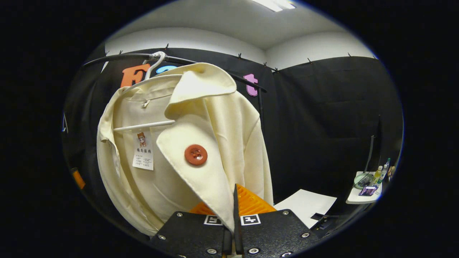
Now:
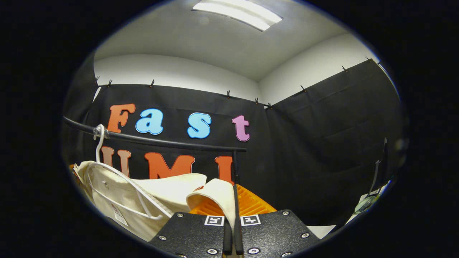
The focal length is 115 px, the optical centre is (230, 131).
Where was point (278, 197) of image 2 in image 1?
[280, 154]
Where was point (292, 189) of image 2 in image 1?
[294, 145]
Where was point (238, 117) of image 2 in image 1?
[248, 75]
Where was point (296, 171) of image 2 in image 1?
[298, 129]
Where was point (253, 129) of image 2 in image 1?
[261, 87]
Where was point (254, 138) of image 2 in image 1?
[261, 94]
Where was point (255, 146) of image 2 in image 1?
[262, 102]
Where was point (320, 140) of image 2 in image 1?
[321, 105]
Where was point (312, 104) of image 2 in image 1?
[317, 74]
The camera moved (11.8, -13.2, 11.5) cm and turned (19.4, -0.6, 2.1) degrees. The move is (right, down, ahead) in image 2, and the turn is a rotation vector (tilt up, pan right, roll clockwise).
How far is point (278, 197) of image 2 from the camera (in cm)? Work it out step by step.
In image 1: (280, 154)
Lens distortion: too large to triangulate
Depth by eye ≈ 95.5 cm
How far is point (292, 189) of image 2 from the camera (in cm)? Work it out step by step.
In image 1: (294, 145)
Lens distortion: too large to triangulate
Depth by eye ≈ 88.1 cm
